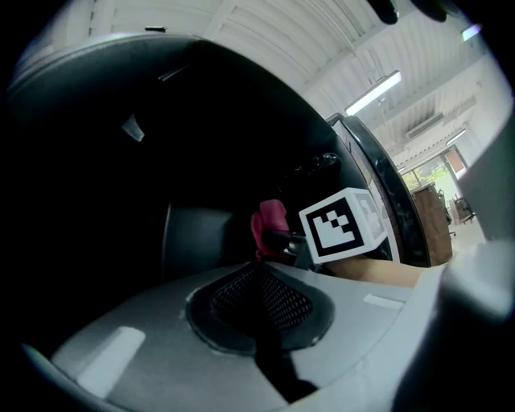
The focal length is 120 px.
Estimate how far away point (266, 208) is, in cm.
25.7
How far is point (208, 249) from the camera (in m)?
0.287
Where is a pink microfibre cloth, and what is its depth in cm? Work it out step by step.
Location: (270, 218)
Edges: (252, 232), (288, 226)
Apparent size = sqrt((288 - 252)^2 + (232 - 226)^2) = 36 px
Physical size: about 8.0 cm
Distance = focal length * physical size / apparent size = 120 * 8.0 / 36 = 26.7 cm
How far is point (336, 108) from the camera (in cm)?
164.4
